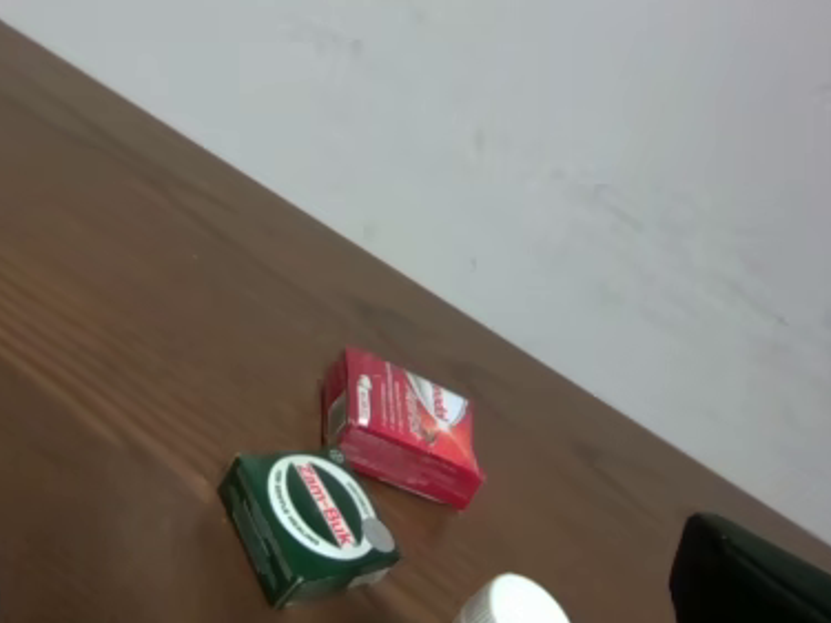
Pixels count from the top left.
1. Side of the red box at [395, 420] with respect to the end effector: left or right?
right
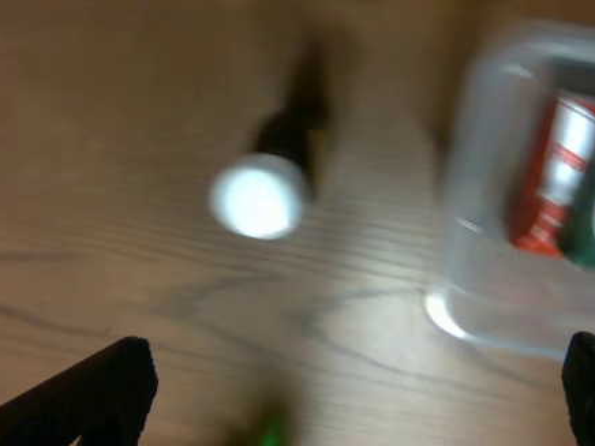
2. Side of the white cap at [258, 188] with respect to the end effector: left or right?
left
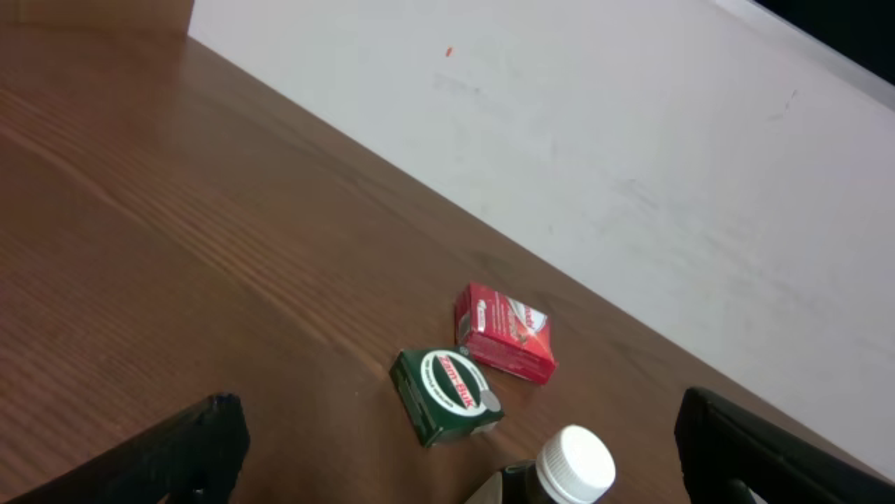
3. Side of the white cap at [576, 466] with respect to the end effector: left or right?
right
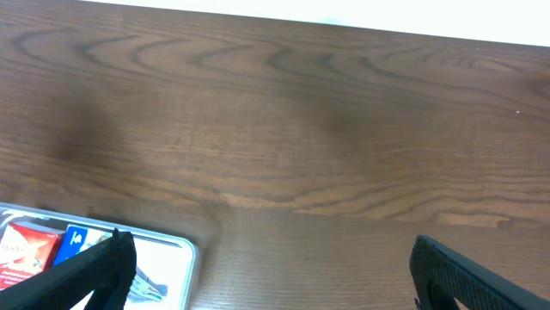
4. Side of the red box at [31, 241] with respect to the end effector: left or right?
left
